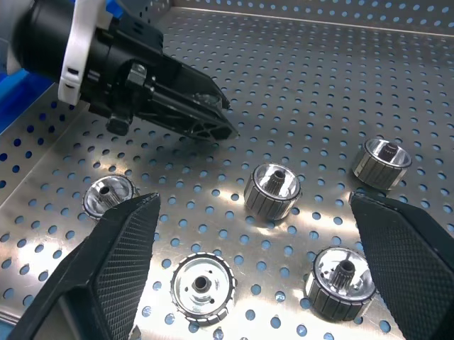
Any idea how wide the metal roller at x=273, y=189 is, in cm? 4 cm
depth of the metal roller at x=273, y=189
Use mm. 195 mm
